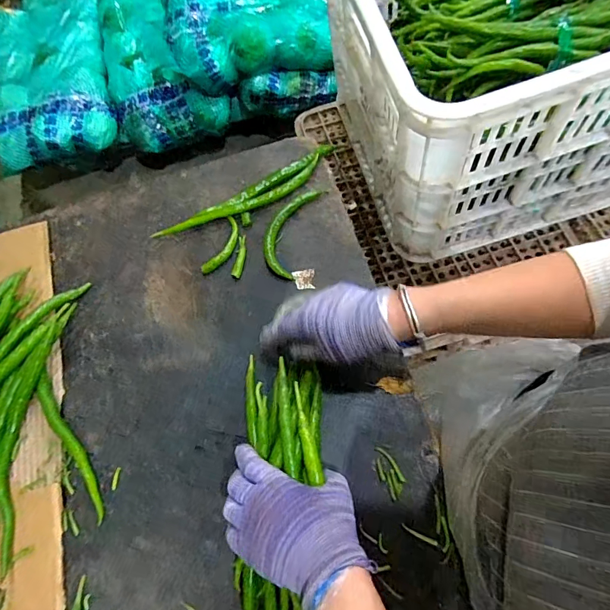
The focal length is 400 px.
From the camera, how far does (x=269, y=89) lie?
1.37 meters

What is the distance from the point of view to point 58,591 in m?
0.41

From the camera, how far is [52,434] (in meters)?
0.46

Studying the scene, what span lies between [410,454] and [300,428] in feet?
0.41

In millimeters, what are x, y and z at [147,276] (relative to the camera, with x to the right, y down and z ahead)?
(-207, -37, 522)

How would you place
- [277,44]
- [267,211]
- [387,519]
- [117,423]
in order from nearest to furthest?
1. [387,519]
2. [117,423]
3. [267,211]
4. [277,44]

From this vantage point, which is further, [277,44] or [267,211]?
[277,44]

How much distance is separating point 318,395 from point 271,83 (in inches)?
49.94

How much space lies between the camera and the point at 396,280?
0.72m

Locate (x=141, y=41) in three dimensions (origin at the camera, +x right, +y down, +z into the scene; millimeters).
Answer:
(-571, -918, 1383)

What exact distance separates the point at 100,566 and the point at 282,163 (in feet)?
1.75

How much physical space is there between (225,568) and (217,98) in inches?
52.87

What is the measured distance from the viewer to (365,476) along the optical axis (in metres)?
0.42

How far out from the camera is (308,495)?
1.165ft

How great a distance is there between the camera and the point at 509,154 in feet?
1.43

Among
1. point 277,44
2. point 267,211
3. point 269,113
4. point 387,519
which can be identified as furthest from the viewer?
point 269,113

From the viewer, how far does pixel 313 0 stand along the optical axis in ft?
4.10

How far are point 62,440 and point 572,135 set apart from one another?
657 mm

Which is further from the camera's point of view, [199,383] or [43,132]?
[43,132]

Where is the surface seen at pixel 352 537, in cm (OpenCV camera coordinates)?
(3.9, 19.3, 32.9)

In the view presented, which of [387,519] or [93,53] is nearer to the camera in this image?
[387,519]

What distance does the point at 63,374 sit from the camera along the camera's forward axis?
1.598 feet

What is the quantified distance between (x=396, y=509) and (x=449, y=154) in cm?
36.5
